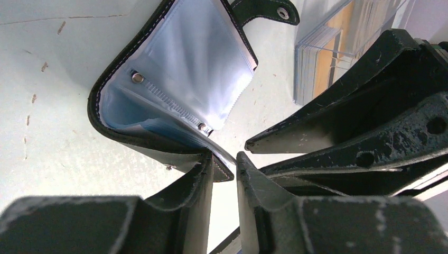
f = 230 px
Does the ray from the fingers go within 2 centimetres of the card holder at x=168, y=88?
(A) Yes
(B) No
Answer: (B) No
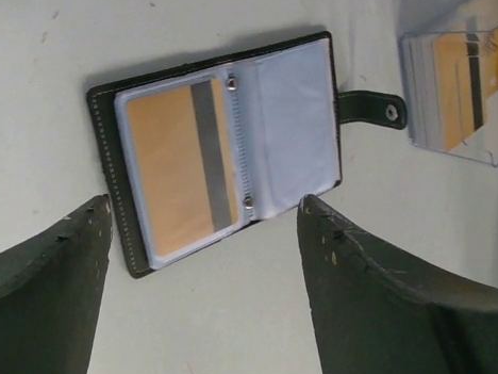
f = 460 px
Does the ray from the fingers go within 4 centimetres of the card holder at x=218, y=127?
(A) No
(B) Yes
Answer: (A) No
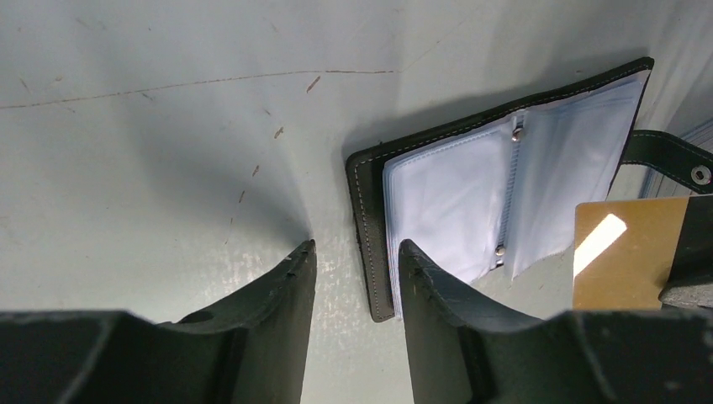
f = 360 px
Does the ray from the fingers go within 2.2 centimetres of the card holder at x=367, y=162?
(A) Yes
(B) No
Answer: (B) No
